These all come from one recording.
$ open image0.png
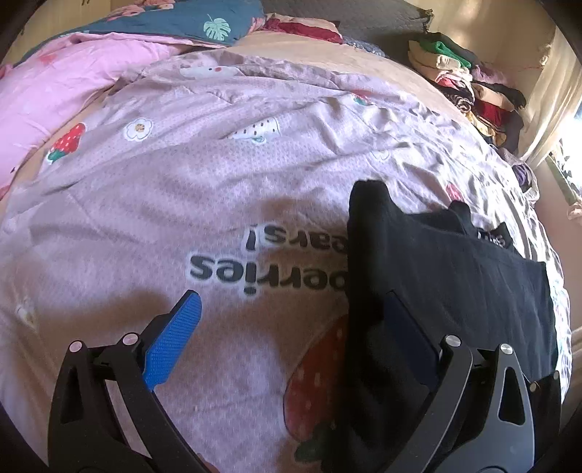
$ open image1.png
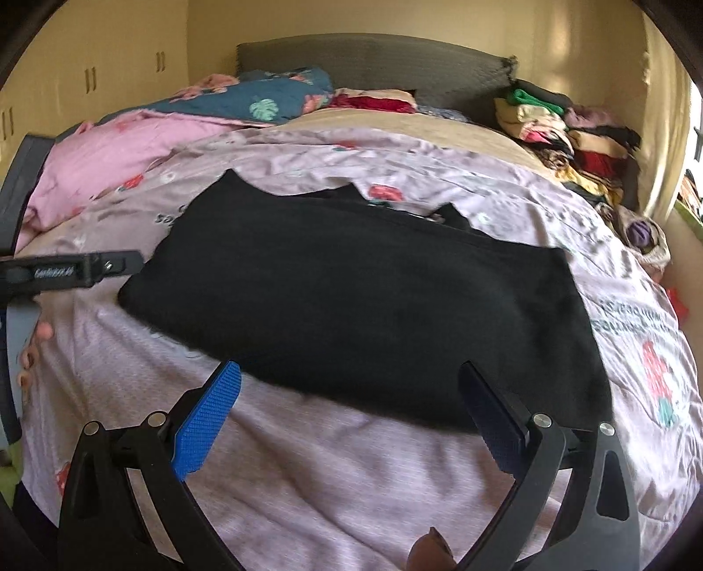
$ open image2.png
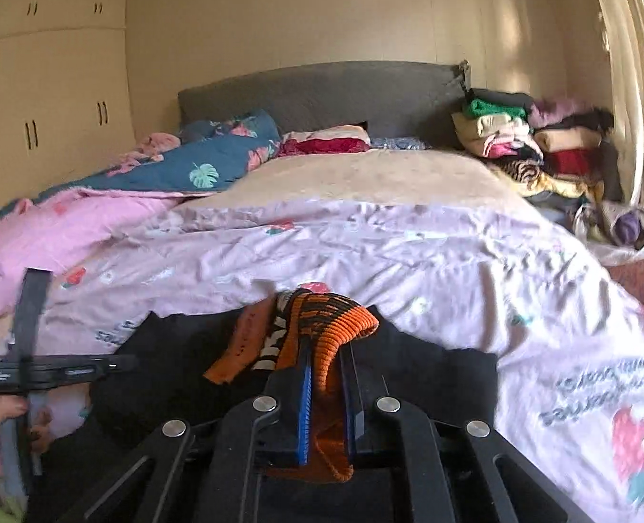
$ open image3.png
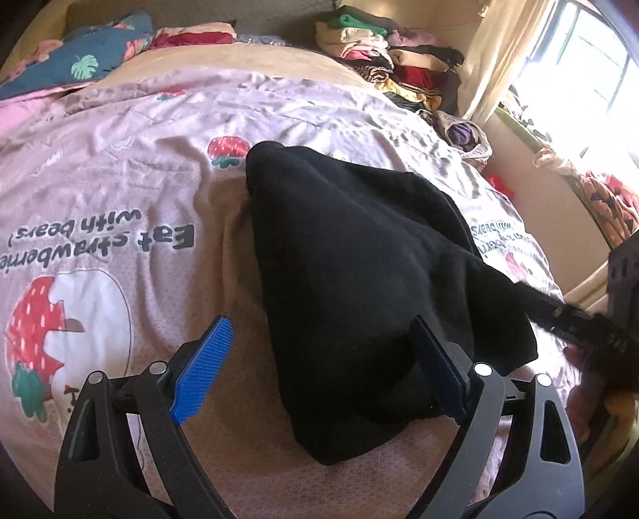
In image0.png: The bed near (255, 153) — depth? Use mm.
198 millimeters
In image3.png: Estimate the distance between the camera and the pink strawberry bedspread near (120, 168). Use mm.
188 millimeters
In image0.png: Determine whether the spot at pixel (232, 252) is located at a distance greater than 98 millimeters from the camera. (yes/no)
Yes
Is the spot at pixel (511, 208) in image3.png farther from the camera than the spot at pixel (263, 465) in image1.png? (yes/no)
Yes
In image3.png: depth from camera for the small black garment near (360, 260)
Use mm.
137 millimeters
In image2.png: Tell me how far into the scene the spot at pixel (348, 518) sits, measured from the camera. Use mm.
142 millimeters
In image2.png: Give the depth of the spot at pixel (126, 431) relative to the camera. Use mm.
188 millimeters
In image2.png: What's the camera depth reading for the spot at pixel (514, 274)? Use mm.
393 millimeters
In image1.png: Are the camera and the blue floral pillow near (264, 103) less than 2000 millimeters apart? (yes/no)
Yes
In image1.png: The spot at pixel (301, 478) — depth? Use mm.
109 millimeters
